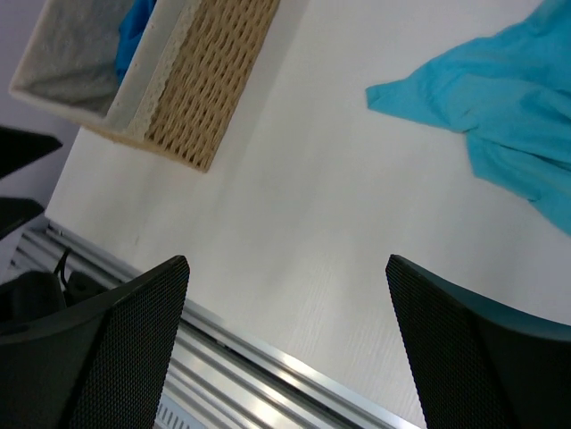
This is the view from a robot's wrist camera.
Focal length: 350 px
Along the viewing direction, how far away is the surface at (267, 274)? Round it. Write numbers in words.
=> forty-six centimetres
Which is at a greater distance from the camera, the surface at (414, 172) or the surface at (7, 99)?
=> the surface at (7, 99)
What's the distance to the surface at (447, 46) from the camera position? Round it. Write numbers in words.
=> forty-one centimetres
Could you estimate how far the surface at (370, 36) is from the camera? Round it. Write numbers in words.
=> forty-six centimetres
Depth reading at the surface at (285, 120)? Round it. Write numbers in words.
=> fifty centimetres
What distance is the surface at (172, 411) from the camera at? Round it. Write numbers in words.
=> forty-seven centimetres
